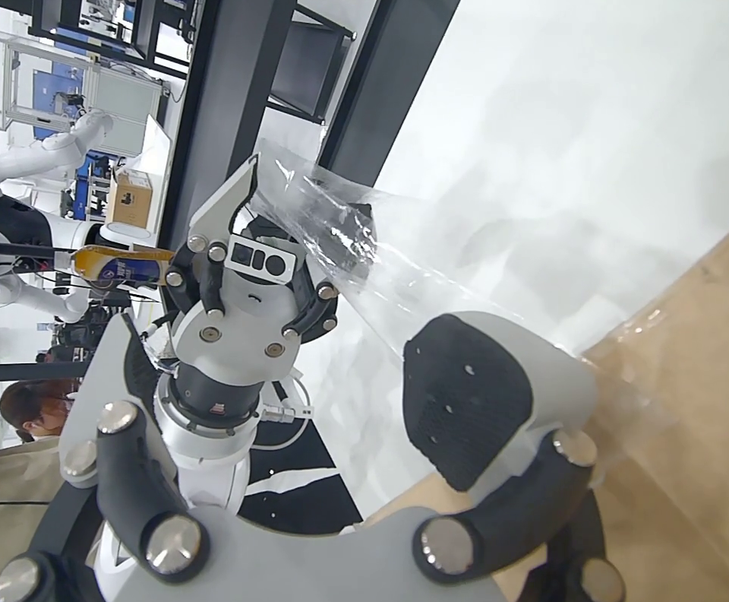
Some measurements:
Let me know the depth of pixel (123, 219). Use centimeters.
approx. 136.6 cm

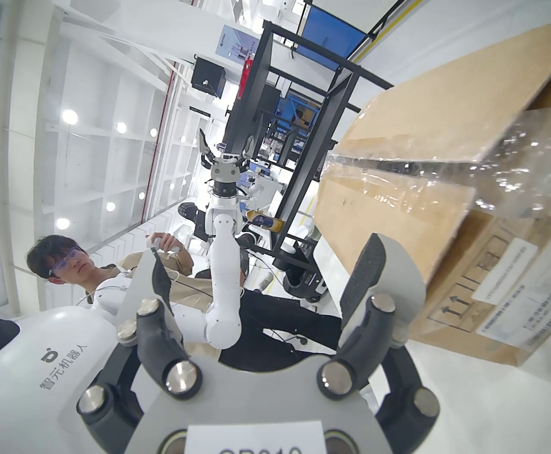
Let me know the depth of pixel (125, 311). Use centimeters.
approx. 8.0 cm

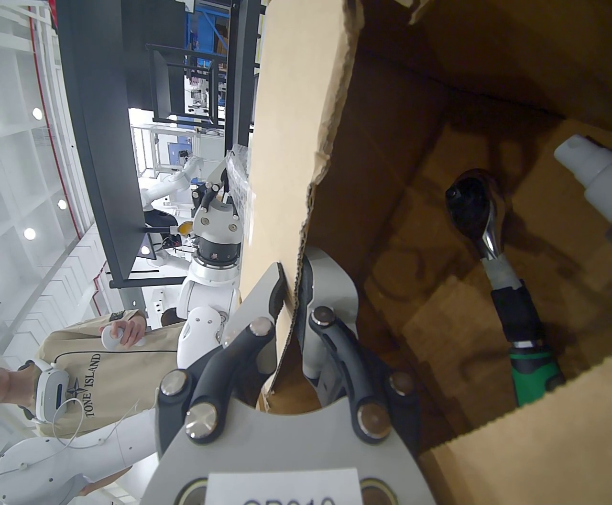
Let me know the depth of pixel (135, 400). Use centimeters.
approx. 68.9 cm

